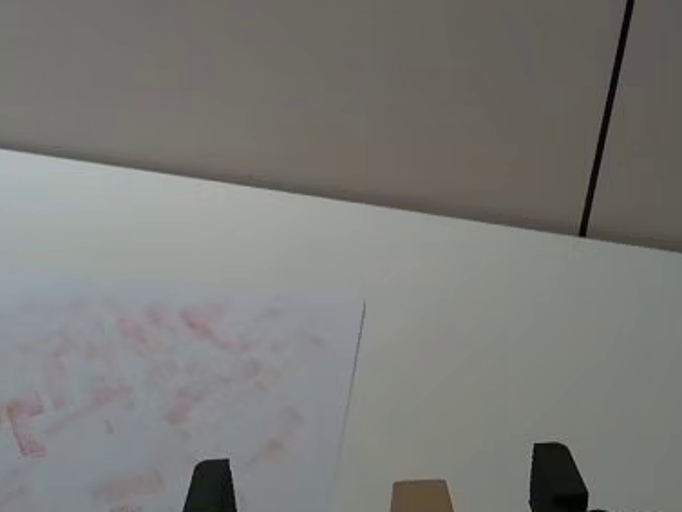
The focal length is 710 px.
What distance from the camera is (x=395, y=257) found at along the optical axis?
1.454 ft

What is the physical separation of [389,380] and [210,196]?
8.91 inches

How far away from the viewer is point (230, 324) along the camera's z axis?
379 millimetres

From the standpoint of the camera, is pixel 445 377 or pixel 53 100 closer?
pixel 445 377

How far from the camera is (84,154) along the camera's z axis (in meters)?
0.59

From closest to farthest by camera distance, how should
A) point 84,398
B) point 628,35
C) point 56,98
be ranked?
point 84,398, point 628,35, point 56,98

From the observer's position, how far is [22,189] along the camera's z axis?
0.50 metres

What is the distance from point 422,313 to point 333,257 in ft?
0.24

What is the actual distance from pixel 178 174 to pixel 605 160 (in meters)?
0.32

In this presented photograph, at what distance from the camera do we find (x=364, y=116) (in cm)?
51.2

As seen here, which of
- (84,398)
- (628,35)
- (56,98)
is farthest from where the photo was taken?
(56,98)

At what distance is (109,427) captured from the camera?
0.31m

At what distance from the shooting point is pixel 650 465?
0.996 ft

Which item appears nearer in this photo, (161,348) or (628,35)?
(161,348)

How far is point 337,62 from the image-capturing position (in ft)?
1.65

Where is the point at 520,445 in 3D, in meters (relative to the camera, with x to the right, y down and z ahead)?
(0.080, 0.085, 0.313)

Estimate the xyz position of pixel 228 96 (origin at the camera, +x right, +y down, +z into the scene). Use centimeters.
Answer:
(-8.3, -11.7, 53.5)

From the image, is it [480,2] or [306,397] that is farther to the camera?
[480,2]

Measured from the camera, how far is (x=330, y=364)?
35.5 cm

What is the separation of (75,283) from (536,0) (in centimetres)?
33.0

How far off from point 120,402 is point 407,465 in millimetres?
134

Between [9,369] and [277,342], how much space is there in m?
0.13

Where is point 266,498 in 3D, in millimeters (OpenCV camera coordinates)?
(-30, 99, 287)
